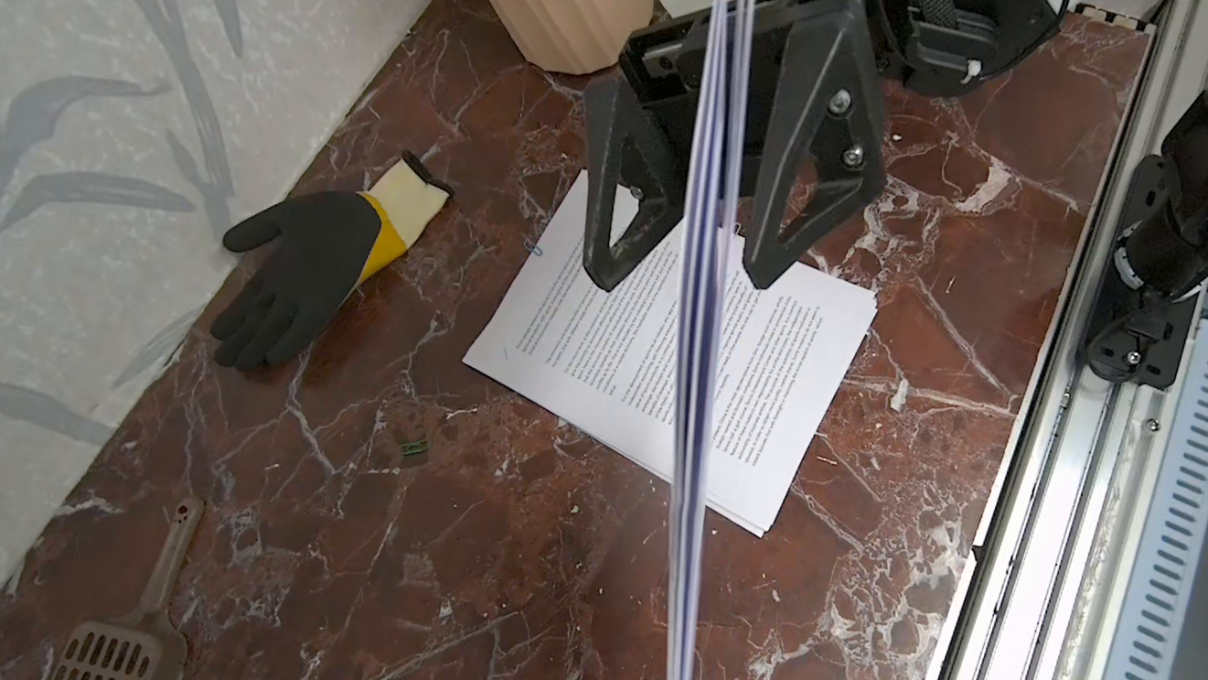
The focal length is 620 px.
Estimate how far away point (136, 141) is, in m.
0.513
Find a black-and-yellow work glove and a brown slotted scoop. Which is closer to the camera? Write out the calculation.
Black-and-yellow work glove: pixel (341, 234), depth ≈ 56.2 cm
Brown slotted scoop: pixel (122, 661), depth ≈ 47.3 cm
Comparison: 47.3 < 56.2
Closer: brown slotted scoop
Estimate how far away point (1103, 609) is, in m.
0.444
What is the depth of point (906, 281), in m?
0.534
